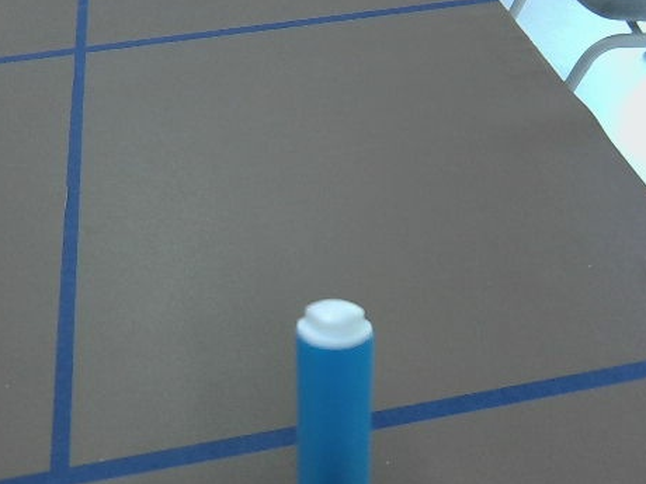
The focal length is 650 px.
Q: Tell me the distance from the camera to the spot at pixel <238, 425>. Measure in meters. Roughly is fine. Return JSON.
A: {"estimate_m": 0.35}
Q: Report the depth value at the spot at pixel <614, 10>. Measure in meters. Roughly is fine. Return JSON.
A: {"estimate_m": 1.40}
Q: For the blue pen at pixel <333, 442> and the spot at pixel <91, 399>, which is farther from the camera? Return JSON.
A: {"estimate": "spot at pixel <91, 399>"}
